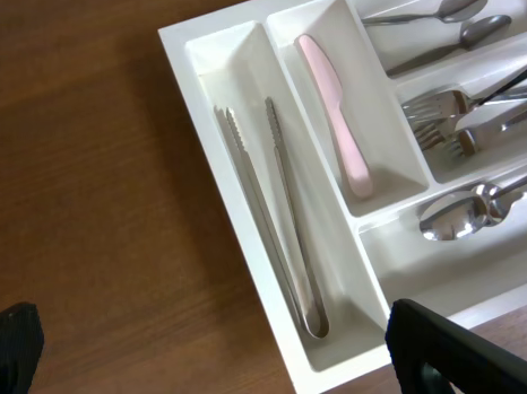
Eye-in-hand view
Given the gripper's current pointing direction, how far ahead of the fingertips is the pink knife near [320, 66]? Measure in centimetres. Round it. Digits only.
32

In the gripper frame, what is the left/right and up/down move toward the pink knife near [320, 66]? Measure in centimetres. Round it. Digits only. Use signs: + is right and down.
11, -2

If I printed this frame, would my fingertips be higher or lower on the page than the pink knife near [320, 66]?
lower

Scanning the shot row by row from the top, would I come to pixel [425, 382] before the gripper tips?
no

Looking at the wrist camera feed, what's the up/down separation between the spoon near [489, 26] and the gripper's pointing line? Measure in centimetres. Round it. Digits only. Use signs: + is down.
-6

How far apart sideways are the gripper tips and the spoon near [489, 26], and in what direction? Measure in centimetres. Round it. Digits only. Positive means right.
28

